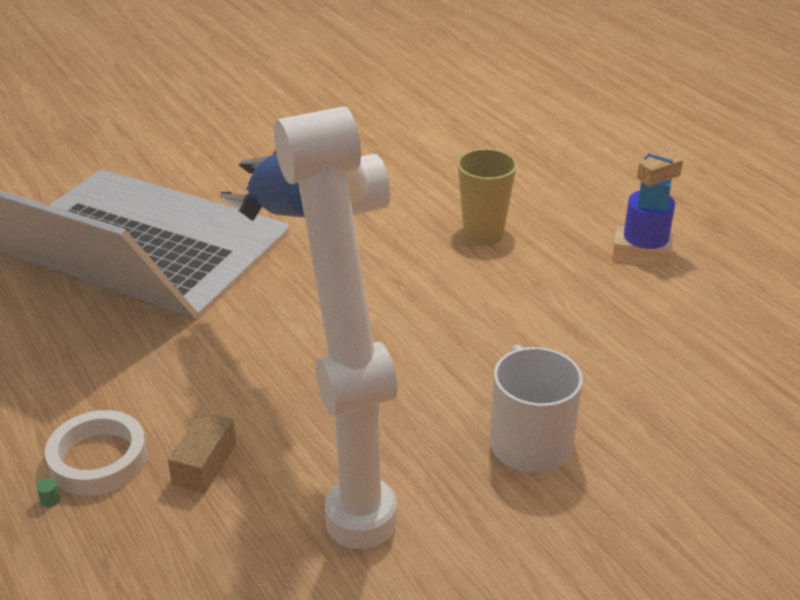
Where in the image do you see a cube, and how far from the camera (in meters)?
[654,196], 1.368 meters

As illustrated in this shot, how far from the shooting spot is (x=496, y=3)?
2.130m

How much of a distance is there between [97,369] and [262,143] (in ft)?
1.812

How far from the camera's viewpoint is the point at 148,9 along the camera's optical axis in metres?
2.112

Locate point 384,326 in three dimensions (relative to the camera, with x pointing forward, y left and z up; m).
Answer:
(1.327, 0.019, -0.032)

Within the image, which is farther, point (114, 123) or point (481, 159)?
point (114, 123)

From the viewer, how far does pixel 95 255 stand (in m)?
1.267

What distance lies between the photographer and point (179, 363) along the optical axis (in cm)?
127.3

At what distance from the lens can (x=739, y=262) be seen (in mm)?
1431

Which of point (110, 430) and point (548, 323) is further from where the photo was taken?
point (548, 323)

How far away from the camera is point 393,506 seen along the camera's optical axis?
105.3cm

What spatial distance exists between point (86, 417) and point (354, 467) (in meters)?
0.340

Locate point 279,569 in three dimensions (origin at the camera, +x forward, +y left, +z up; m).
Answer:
(1.034, 0.115, -0.258)

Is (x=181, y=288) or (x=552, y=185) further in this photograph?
(x=552, y=185)

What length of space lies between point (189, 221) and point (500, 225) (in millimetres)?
427

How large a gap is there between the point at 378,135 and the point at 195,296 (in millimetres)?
488

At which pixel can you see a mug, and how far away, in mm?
[530,424], 1092 mm

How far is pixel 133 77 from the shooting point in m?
1.875

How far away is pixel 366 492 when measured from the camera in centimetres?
102.2
